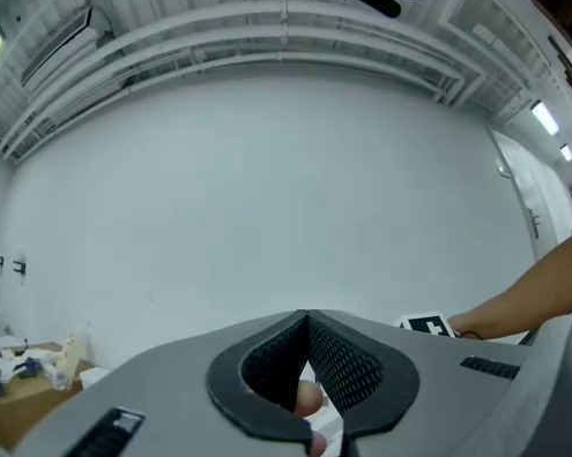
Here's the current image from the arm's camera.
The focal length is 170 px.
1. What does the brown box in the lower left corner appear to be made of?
Cardboard
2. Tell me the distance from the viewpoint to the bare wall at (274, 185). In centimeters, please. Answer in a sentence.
From where the picture was taken, the bare wall at (274, 185) is about 75.7 cm away.
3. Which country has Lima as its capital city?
Lima is the capital city of Peru.
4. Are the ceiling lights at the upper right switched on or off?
The ceiling lights at the upper right are switched on.
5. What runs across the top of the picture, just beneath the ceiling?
White pipes
